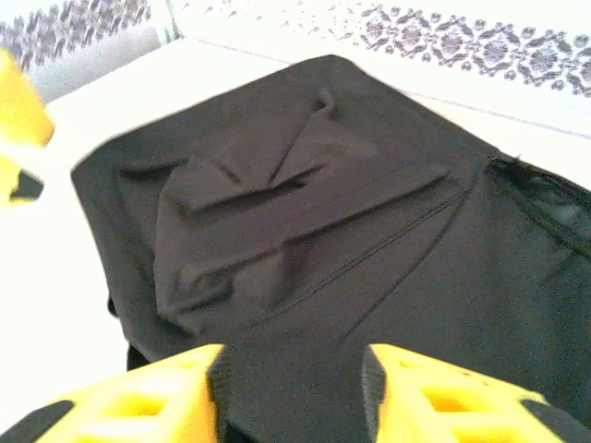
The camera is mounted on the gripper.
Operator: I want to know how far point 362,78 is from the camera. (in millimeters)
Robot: ~380 millimeters
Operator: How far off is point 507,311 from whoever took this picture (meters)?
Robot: ~0.221 meters
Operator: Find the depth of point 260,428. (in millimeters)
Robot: ~161 millimeters
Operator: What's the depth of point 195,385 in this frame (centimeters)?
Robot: ~6.9 centimeters
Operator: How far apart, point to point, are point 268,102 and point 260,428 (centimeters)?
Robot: ~28.3 centimeters
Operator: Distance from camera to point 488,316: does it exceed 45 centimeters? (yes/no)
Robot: no
